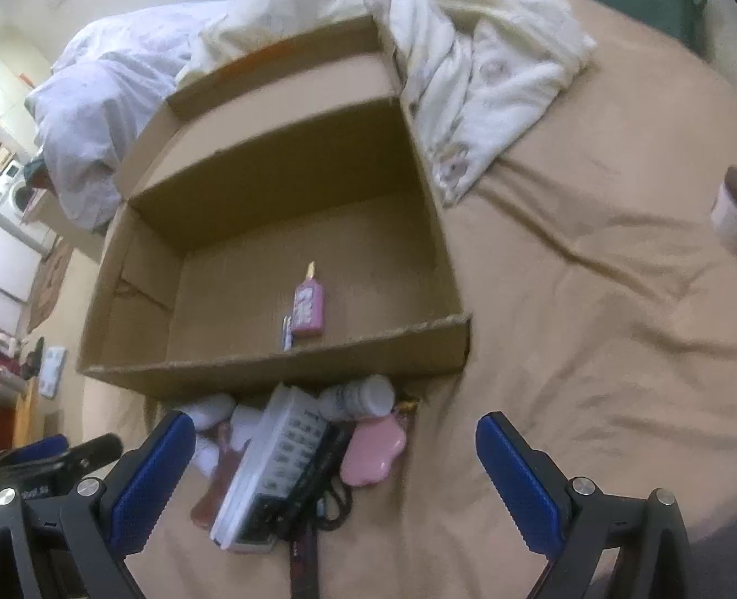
Query: Q: distance between the surface at (326,436) and the surface at (300,60) (m)? A rough figure will do. Leave out the unit.
Result: 0.39
Query: What's the distance from my viewpoint to the surface at (254,357) (m)? A rough figure will do. Leave out the unit.
Result: 0.16
Query: Order the surface at (525,76) and the surface at (324,499) by distance to the camera: which is closest?
Result: surface at (324,499)
Query: Quick one: the surface at (396,341) or the surface at (379,503), which is farther out from the camera?
Result: surface at (379,503)
